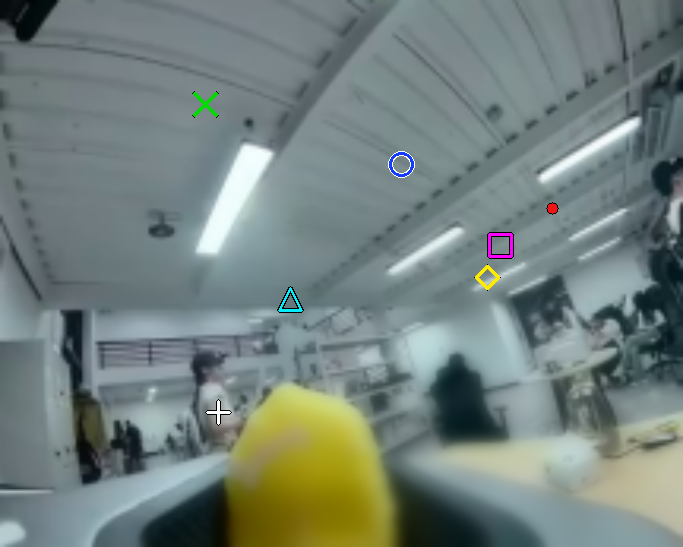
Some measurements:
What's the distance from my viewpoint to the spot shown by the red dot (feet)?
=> about 12.0 ft
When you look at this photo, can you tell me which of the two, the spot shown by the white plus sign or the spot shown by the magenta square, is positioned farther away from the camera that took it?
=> the spot shown by the magenta square
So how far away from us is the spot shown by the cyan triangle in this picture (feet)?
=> about 14.0 ft
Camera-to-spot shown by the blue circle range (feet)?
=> about 8.2 ft
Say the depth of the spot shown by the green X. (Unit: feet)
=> about 4.9 ft
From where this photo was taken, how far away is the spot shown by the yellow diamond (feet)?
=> about 16.6 ft
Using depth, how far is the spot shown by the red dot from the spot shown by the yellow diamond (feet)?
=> about 5.8 ft
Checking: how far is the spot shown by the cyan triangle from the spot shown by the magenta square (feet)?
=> about 11.6 ft
